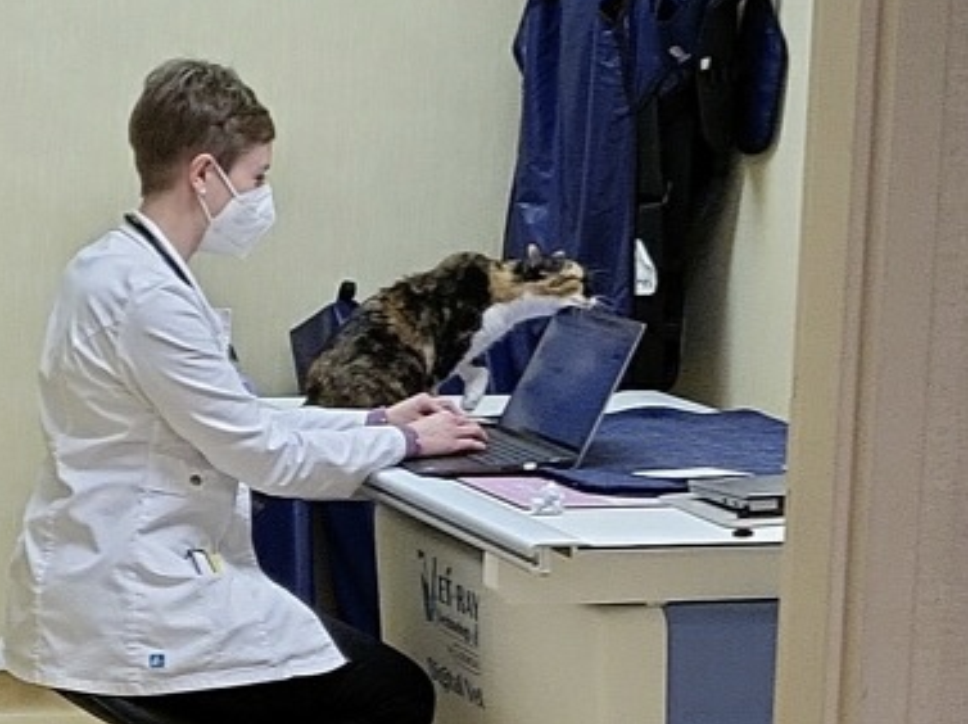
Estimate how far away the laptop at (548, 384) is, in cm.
359.6
